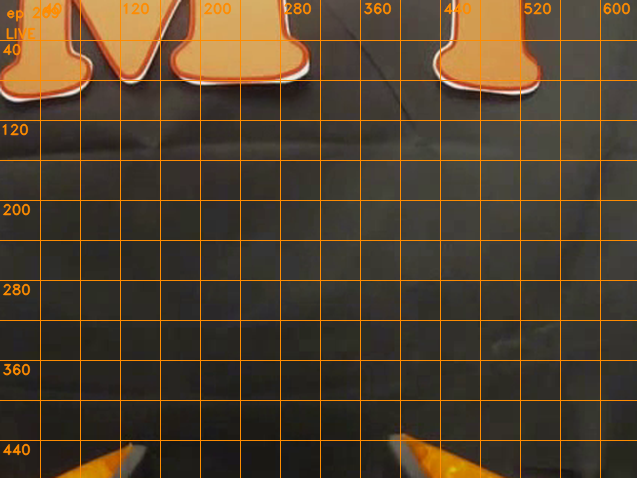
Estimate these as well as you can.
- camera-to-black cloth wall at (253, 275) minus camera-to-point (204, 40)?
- Approximately 9.5 centimeters.
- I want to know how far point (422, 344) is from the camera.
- That's 66.9 centimeters.
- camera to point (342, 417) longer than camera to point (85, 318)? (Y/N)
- Y
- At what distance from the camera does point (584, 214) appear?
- 64.8 centimeters from the camera.
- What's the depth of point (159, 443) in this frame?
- Point (159, 443) sits about 65.1 centimeters away.
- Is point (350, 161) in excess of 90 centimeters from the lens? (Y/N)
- N
